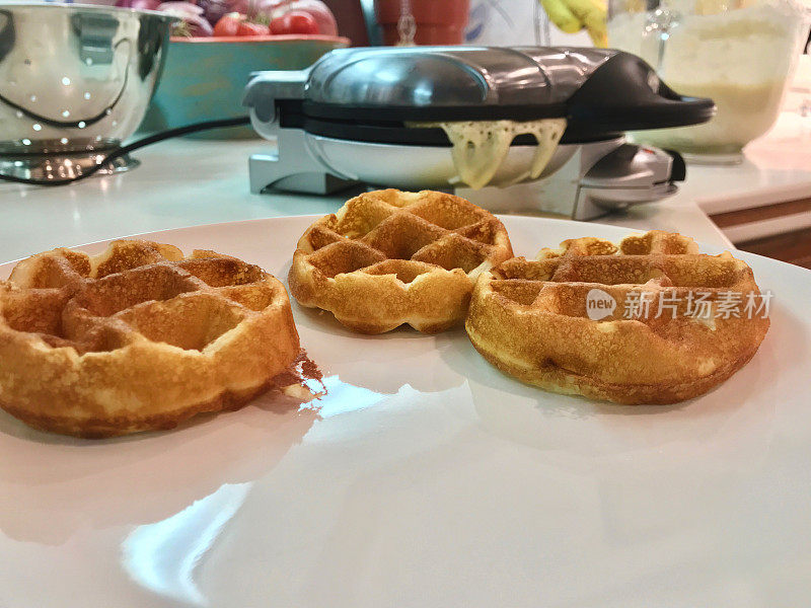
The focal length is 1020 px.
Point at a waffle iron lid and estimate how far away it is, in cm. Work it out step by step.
Location: (484, 87)
Endpoints: (252, 83), (711, 103)
Span in the image = √((711 − 252)² + (103 − 83)²) = 459 px
Real span ≈ 30.2 cm
Depth = focal length × real span ÷ span in the image = 1020 × 30.2 ÷ 459 = 67.1 cm
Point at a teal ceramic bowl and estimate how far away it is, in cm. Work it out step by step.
Location: (224, 76)
Endpoints: (139, 129), (344, 38)
Span in the image = √((344 − 139)² + (129 − 38)²) = 224 px
Real span ≈ 22.0 cm
Depth = focal length × real span ÷ span in the image = 1020 × 22.0 ÷ 224 = 100.2 cm
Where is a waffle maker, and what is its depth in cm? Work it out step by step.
Location: (470, 87)
Endpoints: (251, 116), (706, 120)
Span in the image = √((706 − 251)² + (120 − 116)²) = 455 px
Real span ≈ 30.6 cm
Depth = focal length × real span ÷ span in the image = 1020 × 30.6 ÷ 455 = 68.6 cm
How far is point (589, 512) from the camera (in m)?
0.428
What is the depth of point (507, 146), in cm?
66.8
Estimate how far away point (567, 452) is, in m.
0.456
